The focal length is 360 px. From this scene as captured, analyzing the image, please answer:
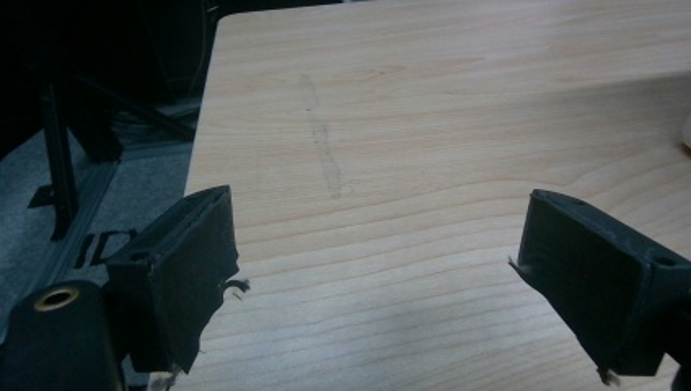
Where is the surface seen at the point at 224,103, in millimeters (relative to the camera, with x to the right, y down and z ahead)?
(-92, -70, 268)

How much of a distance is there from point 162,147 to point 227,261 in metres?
1.453

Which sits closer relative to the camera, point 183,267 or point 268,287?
point 183,267

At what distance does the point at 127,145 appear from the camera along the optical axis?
4.501 ft

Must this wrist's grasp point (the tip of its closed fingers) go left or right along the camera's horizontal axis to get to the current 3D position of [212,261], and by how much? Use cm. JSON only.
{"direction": "left", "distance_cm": 4.1}

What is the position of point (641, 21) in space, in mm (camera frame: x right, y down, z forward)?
(301, -177, 358)

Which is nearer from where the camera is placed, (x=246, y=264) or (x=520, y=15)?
(x=246, y=264)

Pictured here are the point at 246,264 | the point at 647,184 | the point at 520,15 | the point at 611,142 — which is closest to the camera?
the point at 246,264

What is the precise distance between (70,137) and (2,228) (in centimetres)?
45.2

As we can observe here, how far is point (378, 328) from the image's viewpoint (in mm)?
135

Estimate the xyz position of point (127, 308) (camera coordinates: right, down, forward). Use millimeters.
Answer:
(-40, 21, 64)

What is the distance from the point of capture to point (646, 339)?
6.7 centimetres

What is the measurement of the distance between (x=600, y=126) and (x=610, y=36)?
0.174 metres

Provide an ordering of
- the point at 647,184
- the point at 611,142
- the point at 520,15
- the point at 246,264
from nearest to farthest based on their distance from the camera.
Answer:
the point at 246,264
the point at 647,184
the point at 611,142
the point at 520,15

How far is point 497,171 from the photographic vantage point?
0.648 feet

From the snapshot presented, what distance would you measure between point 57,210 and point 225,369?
1.276m

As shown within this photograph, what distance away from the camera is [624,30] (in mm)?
342

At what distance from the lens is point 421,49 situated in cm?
32.6

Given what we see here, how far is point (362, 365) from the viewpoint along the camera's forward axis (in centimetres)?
12.5

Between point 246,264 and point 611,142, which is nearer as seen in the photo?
point 246,264

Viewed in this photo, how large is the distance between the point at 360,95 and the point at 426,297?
0.566ft

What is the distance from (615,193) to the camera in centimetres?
18.2

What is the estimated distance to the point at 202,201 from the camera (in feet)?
0.286

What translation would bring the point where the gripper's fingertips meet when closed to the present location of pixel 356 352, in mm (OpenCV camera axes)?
(-6, 50, 15)

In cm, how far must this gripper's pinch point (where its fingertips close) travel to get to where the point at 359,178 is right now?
8.7

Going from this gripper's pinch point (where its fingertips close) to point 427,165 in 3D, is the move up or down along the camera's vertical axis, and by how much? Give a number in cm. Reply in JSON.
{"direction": "up", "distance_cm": 2.5}

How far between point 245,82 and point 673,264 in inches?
11.38
